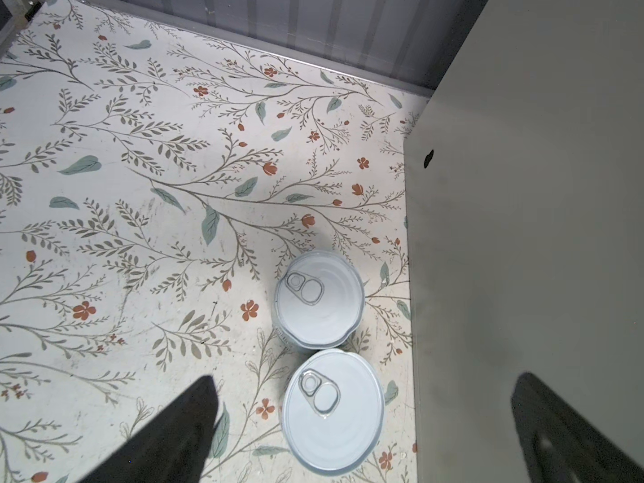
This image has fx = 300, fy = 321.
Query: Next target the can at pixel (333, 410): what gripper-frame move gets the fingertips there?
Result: Left: 21 millimeters; down: 124 millimeters; forward: 75 millimeters
